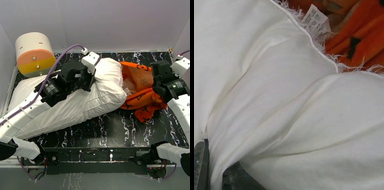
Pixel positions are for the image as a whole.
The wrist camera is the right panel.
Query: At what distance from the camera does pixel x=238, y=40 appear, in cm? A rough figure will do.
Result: 19 cm
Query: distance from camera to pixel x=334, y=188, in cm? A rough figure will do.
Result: 14 cm
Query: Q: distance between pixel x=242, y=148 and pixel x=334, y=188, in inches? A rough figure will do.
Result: 2 in
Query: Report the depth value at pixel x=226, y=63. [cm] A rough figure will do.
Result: 18 cm
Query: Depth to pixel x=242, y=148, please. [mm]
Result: 128 mm
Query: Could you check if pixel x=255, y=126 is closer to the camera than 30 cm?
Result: Yes
